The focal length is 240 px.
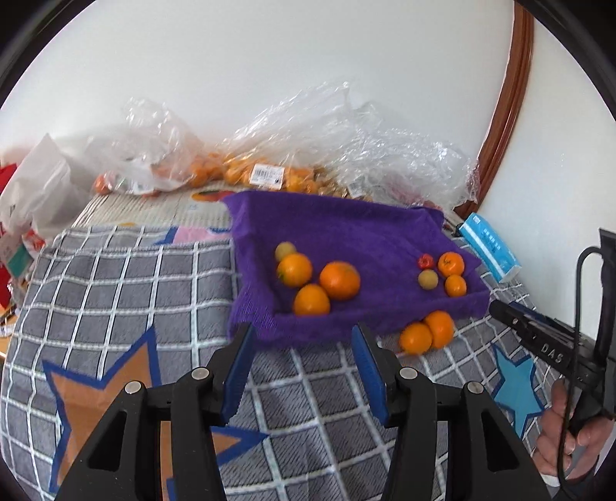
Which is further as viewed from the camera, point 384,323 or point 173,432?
point 384,323

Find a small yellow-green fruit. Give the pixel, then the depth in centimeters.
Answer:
(285,251), 24.4 centimeters

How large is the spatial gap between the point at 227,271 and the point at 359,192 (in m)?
0.278

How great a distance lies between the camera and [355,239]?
1.074 feet

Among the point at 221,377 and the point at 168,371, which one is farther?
the point at 168,371

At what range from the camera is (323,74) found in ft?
1.124

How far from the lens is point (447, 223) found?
1.533 feet

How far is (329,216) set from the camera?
34.5 centimetres

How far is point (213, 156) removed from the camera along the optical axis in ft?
1.210

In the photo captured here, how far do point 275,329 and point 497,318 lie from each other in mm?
205

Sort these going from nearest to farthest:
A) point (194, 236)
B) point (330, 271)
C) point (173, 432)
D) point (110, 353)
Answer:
1. point (173, 432)
2. point (110, 353)
3. point (330, 271)
4. point (194, 236)

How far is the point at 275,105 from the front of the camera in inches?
12.94

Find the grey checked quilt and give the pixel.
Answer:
(116, 301)

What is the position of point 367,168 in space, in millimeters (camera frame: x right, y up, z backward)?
(113, 175, -382)

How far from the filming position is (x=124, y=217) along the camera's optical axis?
25.4 centimetres

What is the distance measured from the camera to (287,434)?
0.444 ft

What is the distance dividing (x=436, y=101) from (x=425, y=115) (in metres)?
0.055

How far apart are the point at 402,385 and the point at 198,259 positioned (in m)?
0.226

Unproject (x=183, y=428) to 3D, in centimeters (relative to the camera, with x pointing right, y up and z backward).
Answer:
(-3.3, -4.4, -4.8)
